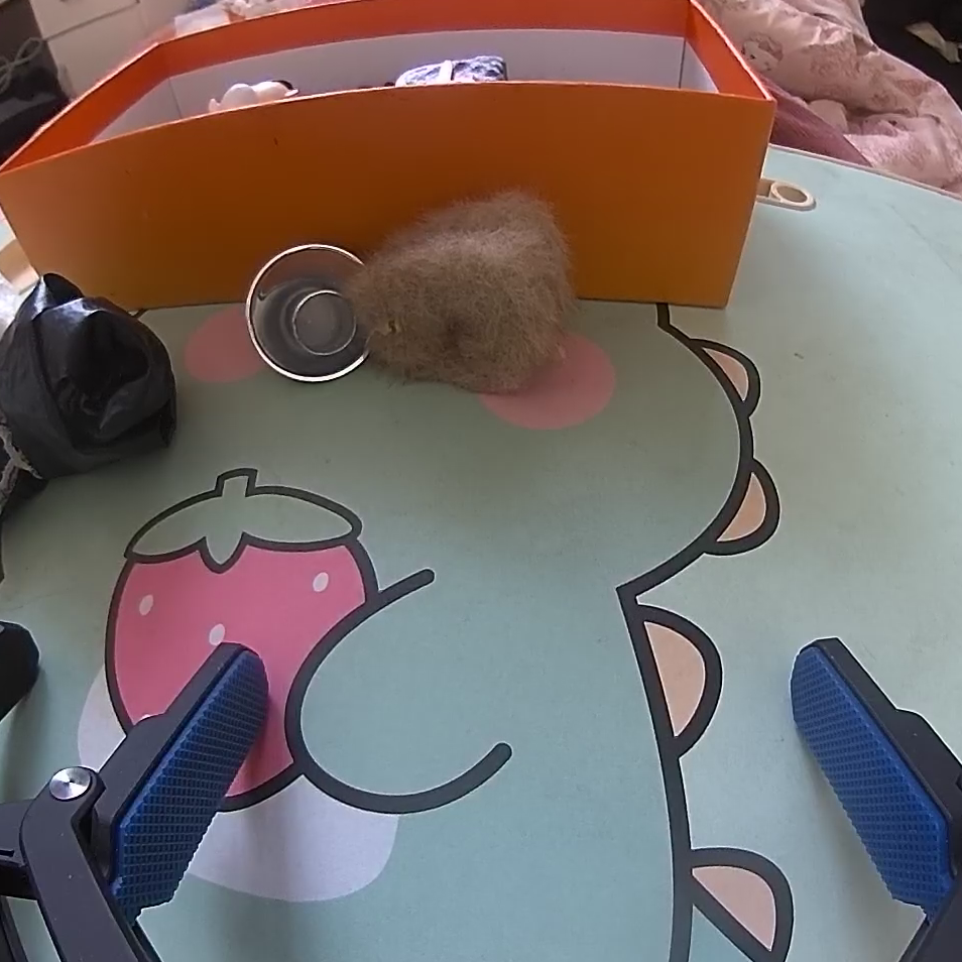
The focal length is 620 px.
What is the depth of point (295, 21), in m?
0.21
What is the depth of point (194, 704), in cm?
8.6
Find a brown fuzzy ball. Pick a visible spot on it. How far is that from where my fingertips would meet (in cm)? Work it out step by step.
Where the fingertips would meet: pixel (536, 643), depth ≈ 12.9 cm
Brown fuzzy ball: pixel (465, 301), depth ≈ 14.6 cm
Ahead = object depth - fingertip depth = 14.6 - 12.9 = 1.7 cm
Right of the fingertips ≈ -1.7 cm
Down from the fingertips ≈ -7.8 cm
Distance = √(ahead² + right² + down²) = √(1.7² + (-1.7)² + (-7.8)²) = 8.2 cm
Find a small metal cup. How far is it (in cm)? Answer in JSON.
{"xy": [296, 310], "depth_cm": 16.7}
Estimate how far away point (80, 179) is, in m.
0.14
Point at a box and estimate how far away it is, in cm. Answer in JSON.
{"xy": [627, 114], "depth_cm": 13.2}
